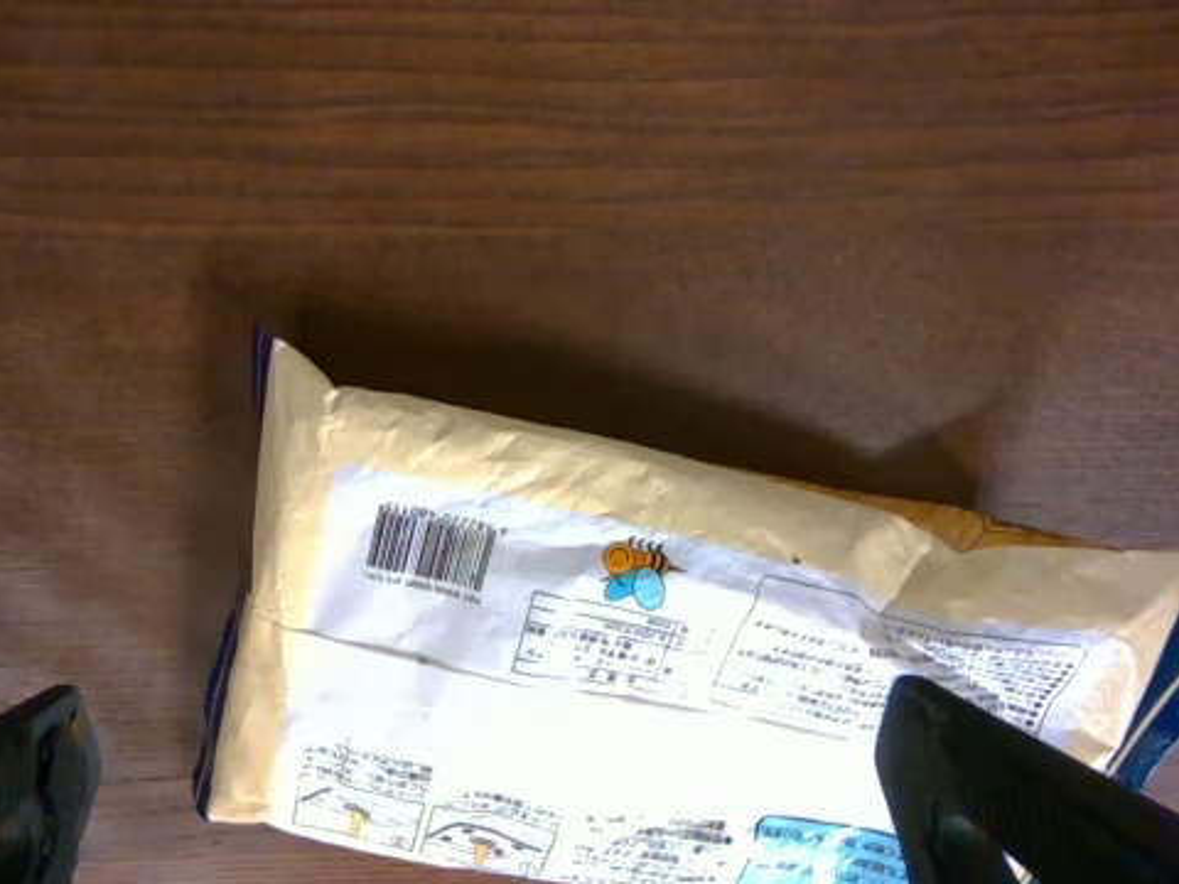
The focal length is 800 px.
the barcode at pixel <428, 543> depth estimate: 0.17 m
